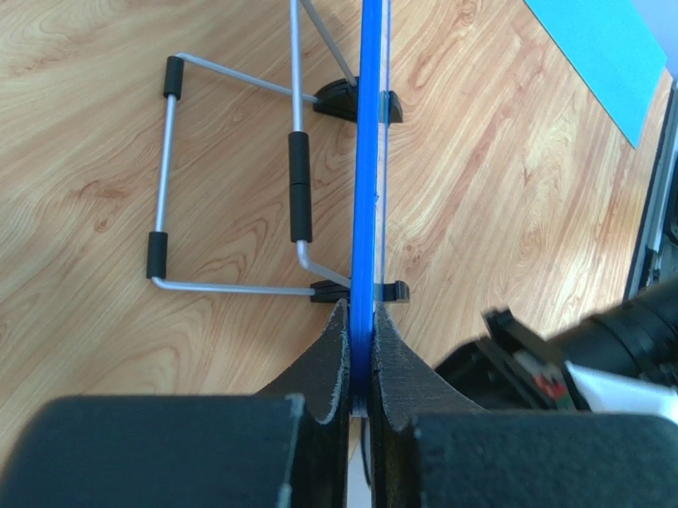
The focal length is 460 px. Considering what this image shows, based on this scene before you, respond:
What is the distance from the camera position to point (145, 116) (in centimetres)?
29.1

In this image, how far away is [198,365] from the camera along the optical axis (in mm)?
274

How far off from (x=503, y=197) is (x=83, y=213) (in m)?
0.37

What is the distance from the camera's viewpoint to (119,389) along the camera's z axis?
0.822 feet

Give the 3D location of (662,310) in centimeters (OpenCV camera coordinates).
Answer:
(16.4, 2.8, 22.1)

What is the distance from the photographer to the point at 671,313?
21.8 cm

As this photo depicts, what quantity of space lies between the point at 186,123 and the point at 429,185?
0.21m

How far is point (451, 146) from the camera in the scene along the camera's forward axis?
1.421 ft

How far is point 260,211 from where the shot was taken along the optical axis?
0.32 metres

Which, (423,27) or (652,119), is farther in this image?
(652,119)

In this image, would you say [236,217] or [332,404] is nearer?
[332,404]

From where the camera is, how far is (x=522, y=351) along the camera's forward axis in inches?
9.07

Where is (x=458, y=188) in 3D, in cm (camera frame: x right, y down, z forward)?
(11.2, -6.2, 42.3)

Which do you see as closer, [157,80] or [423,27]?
[157,80]

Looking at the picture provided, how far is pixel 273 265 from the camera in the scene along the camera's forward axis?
1.024 feet

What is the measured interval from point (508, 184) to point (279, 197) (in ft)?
0.85

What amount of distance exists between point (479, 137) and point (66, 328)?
15.25 inches
